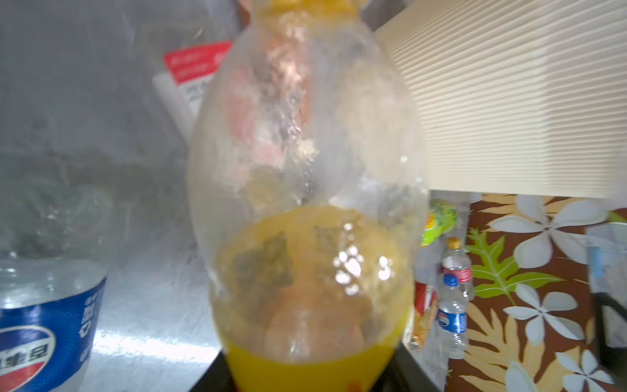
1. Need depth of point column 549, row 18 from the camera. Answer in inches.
5.6 in
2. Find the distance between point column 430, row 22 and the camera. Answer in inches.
8.2 in
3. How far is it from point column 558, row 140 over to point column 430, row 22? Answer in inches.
5.7 in
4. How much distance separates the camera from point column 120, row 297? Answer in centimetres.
15.3 cm
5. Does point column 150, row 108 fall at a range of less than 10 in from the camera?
Yes
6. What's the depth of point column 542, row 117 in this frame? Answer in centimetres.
17.0 cm
